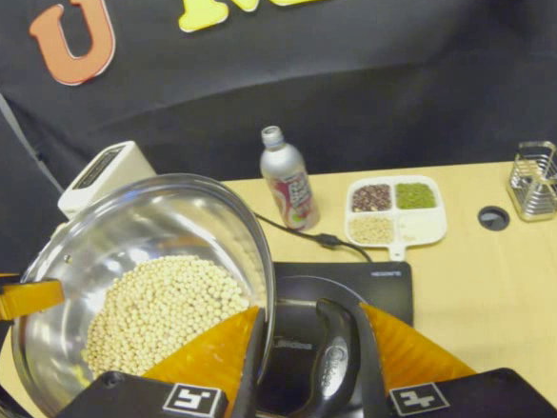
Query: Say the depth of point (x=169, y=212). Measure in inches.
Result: Close to 11.5 inches.
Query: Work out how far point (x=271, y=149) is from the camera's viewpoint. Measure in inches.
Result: The camera is 17.0 inches from point (x=271, y=149).
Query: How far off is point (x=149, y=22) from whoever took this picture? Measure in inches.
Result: It's roughly 20.9 inches from the lens.
